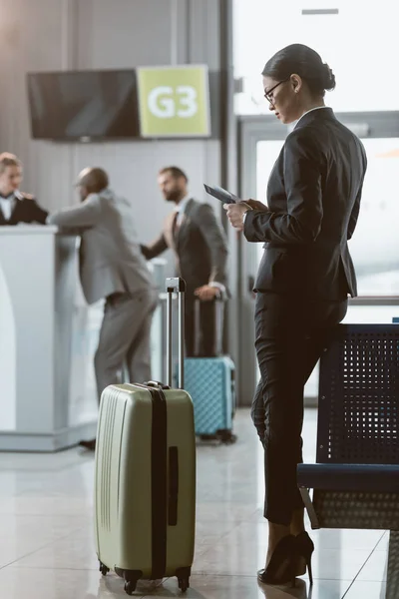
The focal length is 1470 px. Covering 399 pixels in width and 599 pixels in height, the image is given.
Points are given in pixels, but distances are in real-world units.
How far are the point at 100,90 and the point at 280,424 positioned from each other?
9.48 meters

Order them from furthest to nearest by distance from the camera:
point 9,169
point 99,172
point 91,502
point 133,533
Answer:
point 9,169, point 99,172, point 91,502, point 133,533

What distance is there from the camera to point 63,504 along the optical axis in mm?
6637

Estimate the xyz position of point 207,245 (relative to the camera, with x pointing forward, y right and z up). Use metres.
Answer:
(10.19, 0.06, 0.38)

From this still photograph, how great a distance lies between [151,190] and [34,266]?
4.57 metres

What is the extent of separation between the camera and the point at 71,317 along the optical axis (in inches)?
375

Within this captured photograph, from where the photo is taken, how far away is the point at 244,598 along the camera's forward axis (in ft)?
13.8

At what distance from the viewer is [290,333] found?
4.37 meters

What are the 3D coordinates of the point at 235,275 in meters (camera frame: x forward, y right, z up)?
(13.76, 0.34, 0.23)

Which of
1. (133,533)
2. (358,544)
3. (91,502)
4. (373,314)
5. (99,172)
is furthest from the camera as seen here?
(373,314)

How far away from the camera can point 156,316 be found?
1205 centimetres

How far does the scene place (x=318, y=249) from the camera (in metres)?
4.33

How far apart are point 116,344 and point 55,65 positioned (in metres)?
5.26

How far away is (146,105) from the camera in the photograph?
43.7 feet

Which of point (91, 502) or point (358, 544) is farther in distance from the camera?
point (91, 502)

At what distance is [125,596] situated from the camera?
4.28 m

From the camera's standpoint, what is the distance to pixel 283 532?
174 inches

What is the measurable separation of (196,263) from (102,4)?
4.44 m

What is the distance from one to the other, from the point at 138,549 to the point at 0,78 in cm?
1038

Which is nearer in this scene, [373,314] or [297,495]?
[297,495]

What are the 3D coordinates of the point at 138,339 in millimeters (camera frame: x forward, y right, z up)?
(9815, -409, -269)

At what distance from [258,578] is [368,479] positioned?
2.68ft

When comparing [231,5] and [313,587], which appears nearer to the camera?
[313,587]
